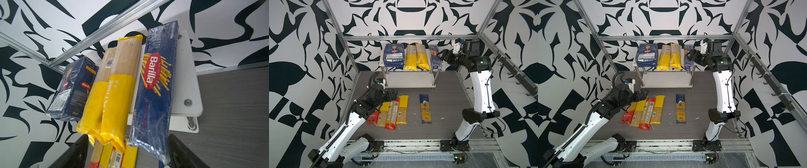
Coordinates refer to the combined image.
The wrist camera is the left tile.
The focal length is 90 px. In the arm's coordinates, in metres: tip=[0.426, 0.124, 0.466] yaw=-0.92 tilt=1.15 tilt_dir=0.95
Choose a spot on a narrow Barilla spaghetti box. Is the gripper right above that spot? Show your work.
Narrow Barilla spaghetti box: pixel (157, 81)
Going straight down, the gripper lands at: (151, 142)
Offset right in the image ~ 0.025 m
Offset up in the image ~ 0.092 m
Image right, in the arm's axes = (cos(yaw), sin(yaw)) = (cos(-0.92), sin(-0.92)) = (0.606, -0.796)
Image up, in the arm's axes = (-sin(yaw), cos(yaw)) = (0.796, 0.606)
Move = offset right * image right + offset up * image up = 0.025 * (0.606, -0.796) + 0.092 * (0.796, 0.606) = (0.088, 0.036) m
New position = tip + move = (0.426, 0.124) + (0.088, 0.036) = (0.514, 0.160) m
Distance to move = sqrt(0.088**2 + 0.036**2) = 0.095 m
Lined up (within 0.02 m)? 0.095 >= 0.02, so no
